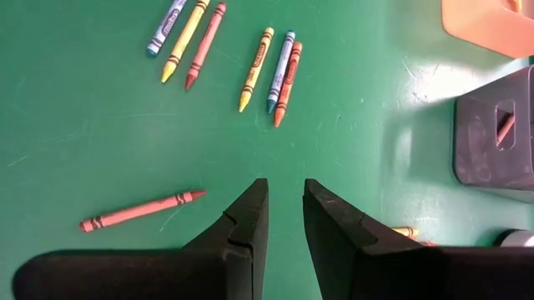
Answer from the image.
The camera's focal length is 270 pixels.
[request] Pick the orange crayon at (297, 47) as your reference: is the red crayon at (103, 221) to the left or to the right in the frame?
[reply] left
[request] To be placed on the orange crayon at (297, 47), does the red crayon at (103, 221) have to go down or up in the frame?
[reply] up
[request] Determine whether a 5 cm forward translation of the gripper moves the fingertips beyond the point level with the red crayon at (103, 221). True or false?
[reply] false
